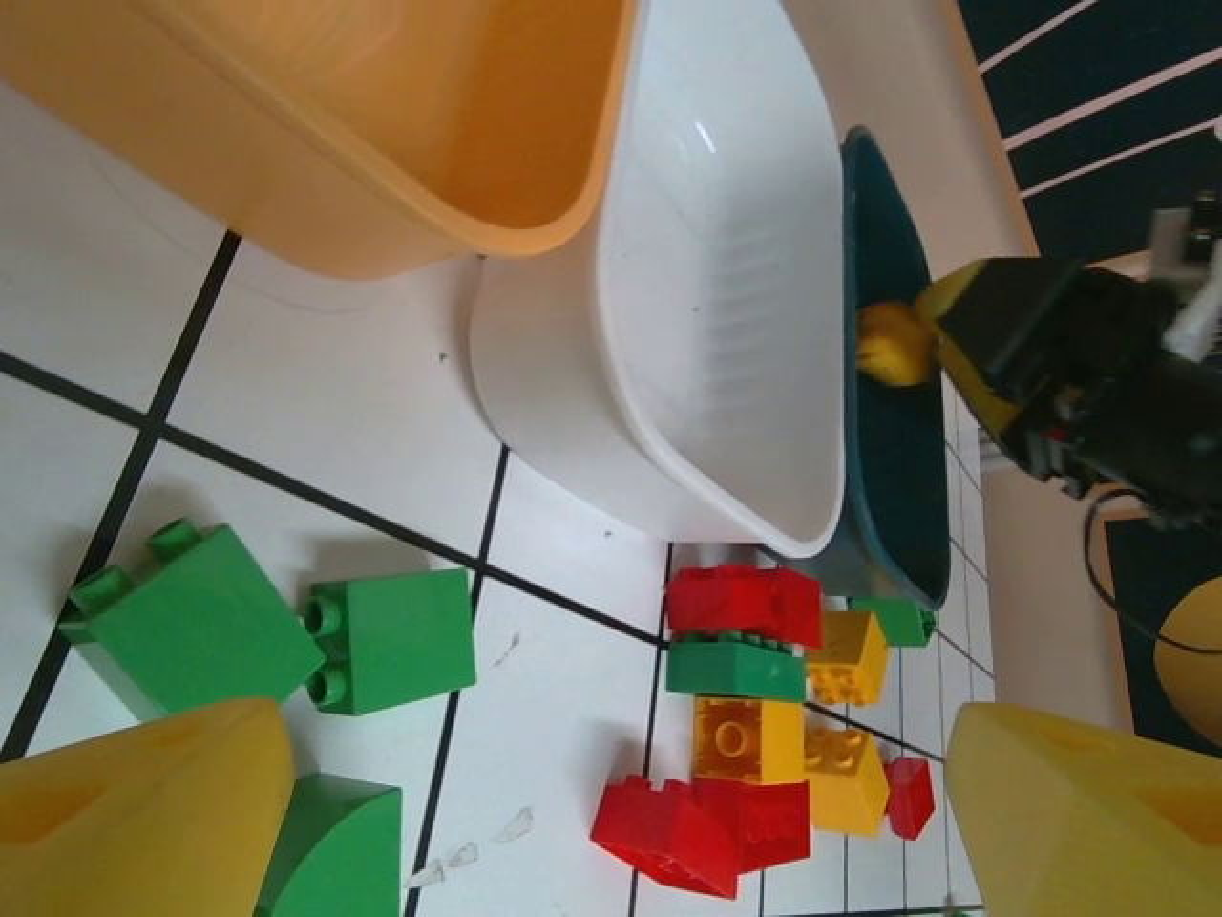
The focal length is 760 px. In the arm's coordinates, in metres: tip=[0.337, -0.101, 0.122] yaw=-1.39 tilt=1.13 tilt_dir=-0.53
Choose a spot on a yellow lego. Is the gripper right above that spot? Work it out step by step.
Yellow lego: pixel (749, 740)
Going straight down, the gripper lands at: (184, 717)
Offset right in the image ≈ 0.205 m
Offset up in the image ≈ -0.013 m
Image right, in the arm's axes = (cos(yaw), sin(yaw)) = (cos(-1.39), sin(-1.39)) = (0.180, -0.984)
Image up, in the arm's axes = (-sin(yaw), cos(yaw)) = (0.984, 0.180)
Move = offset right * image right + offset up * image up = 0.205 * (0.180, -0.984) + (-0.013) * (0.984, 0.180) = (0.024, -0.204) m
Goal = tip + move = (0.337, -0.101) + (0.024, -0.204) = (0.361, -0.305) m
Length of the move = sqrt(0.024^2 + (-0.204)^2) = 0.205 m
Lined up (within 0.02 m)? 0.205 >= 0.02, so no
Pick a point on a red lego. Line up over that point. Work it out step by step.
Red lego: pixel (655, 830)
Going straight down, the gripper lands at: (184, 717)
Offset right in the image ≈ 0.141 m
Offset up in the image ≈ -0.037 m
Image right, in the arm's axes = (cos(yaw), sin(yaw)) = (cos(-1.39), sin(-1.39)) = (0.180, -0.984)
Image up, in the arm's axes = (-sin(yaw), cos(yaw)) = (0.984, 0.180)
Move = offset right * image right + offset up * image up = 0.141 * (0.180, -0.984) + (-0.037) * (0.984, 0.180) = (-0.011, -0.145) m
Goal = tip + move = (0.337, -0.101) + (-0.011, -0.145) = (0.326, -0.246) m
Length of the move = sqrt((-0.011)^2 + (-0.145)^2) = 0.145 m
Lined up already (within 0.02 m)? 0.145 >= 0.02, so no
